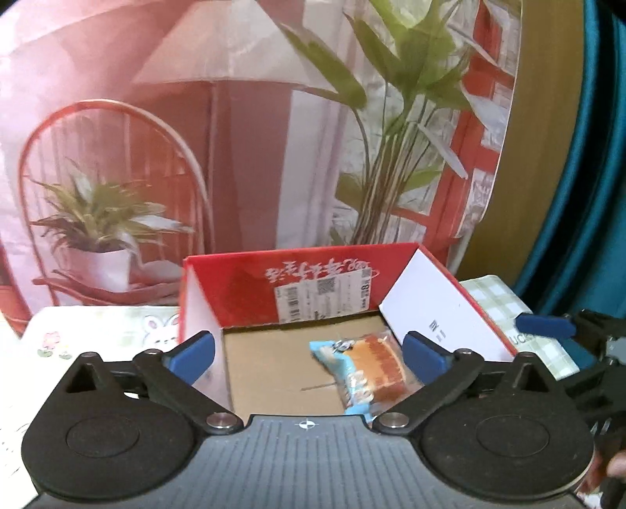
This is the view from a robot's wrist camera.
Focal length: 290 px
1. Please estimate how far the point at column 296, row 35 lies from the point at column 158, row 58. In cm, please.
17.9 centimetres
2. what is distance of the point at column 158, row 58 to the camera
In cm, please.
26.9 centimetres
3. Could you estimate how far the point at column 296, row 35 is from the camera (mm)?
286 millimetres
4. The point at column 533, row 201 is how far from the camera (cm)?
50.3 centimetres
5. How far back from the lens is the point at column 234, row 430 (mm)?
57 millimetres
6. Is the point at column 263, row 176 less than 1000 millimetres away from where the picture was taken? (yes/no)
yes
